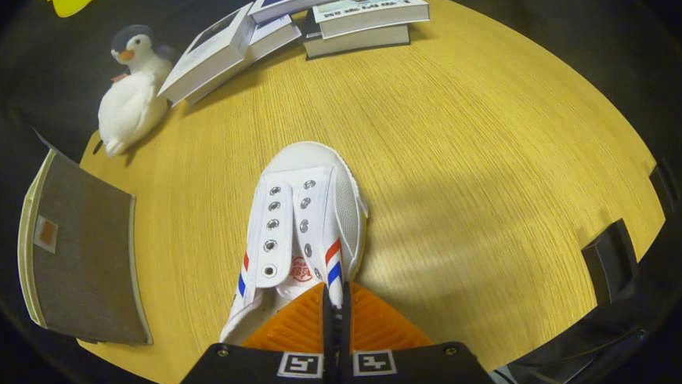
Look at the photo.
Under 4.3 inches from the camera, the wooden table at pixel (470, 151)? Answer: no
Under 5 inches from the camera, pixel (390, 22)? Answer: no
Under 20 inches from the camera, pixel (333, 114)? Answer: yes
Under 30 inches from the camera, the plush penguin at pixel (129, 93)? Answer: yes
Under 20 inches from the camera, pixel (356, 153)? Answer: yes
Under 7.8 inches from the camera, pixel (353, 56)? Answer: no
